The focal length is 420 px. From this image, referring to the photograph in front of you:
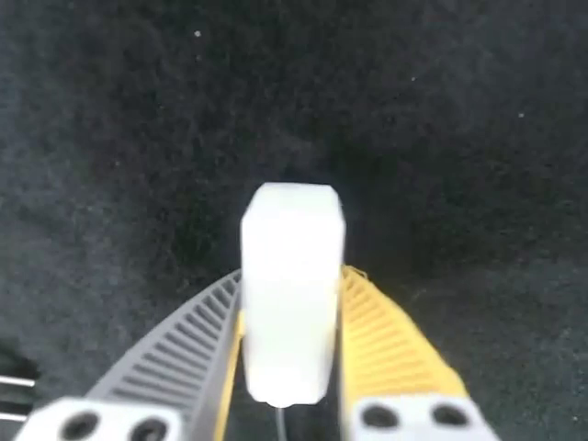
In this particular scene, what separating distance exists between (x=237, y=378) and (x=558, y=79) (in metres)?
0.120

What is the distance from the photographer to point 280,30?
0.097 m

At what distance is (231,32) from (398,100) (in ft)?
0.140

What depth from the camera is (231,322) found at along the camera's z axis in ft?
0.330

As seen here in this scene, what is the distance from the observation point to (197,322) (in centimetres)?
9.9

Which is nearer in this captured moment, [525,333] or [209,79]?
[209,79]

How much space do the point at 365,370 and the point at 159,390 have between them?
0.134 feet

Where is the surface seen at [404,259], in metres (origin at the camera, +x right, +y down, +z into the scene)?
(0.033, 0.012, 0.116)

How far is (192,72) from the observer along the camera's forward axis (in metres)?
0.101

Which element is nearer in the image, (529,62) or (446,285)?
(529,62)

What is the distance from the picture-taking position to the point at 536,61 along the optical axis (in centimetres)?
9.7

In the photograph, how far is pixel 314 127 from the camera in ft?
0.342

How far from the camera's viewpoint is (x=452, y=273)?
11.7 centimetres

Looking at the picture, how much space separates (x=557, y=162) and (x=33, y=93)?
0.132 metres

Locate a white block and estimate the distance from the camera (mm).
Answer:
[292, 304], 102 mm

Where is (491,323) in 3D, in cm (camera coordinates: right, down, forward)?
(6.0, 3.1, 12.1)

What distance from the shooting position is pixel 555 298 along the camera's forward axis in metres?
0.118
